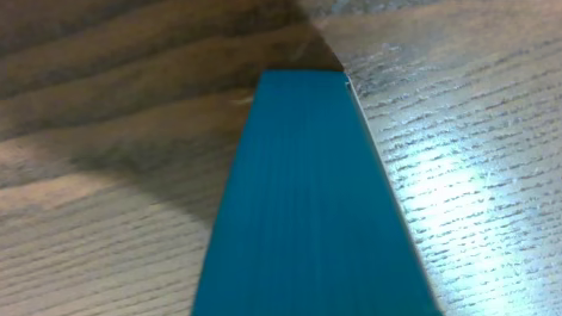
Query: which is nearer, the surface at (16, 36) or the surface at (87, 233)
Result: The surface at (16, 36).
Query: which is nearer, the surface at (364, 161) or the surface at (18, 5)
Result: The surface at (364, 161).
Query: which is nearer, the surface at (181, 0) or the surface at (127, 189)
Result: The surface at (181, 0).
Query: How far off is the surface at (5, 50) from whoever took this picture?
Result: 92 millimeters.
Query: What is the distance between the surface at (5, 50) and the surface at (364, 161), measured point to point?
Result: 84 millimeters.
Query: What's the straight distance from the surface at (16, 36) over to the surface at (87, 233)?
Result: 55 millimeters.
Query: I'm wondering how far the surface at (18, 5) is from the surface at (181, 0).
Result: 34 millimeters.
